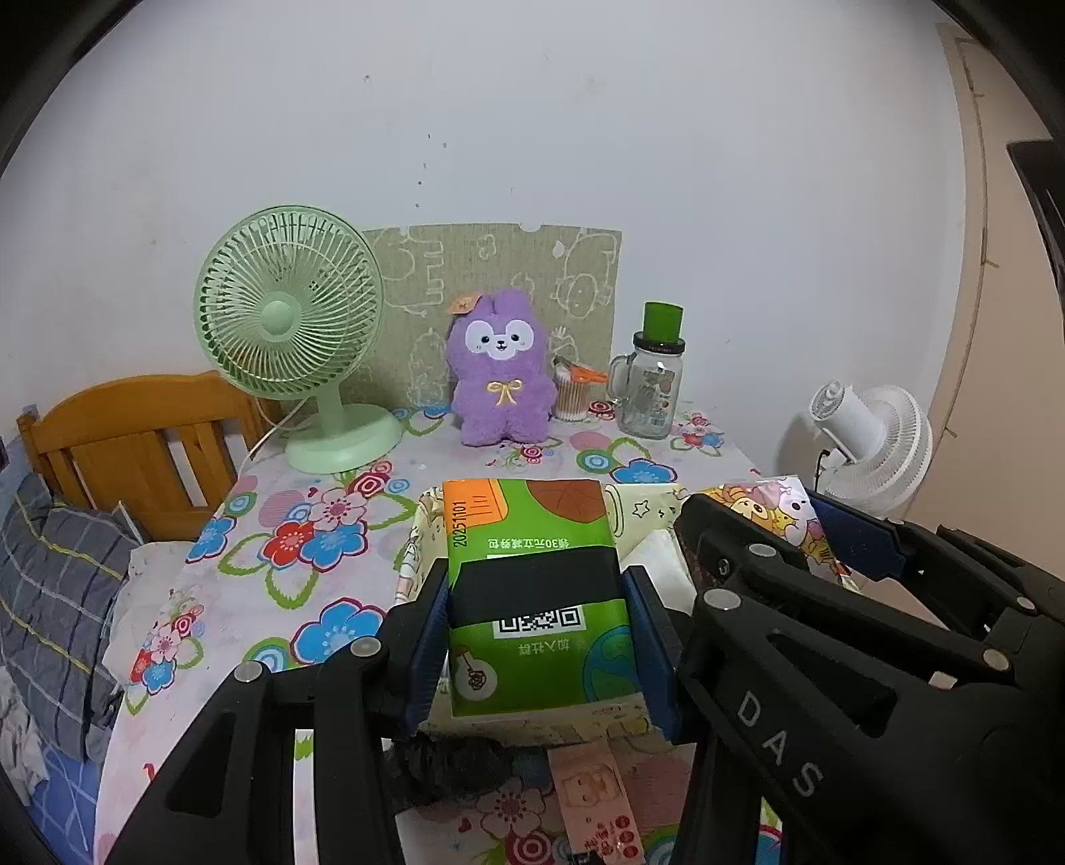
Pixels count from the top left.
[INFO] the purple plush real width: 4.7 in
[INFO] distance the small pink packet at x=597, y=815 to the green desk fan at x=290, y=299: 18.9 in
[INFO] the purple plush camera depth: 20.5 in
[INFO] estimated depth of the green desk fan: 12.7 in
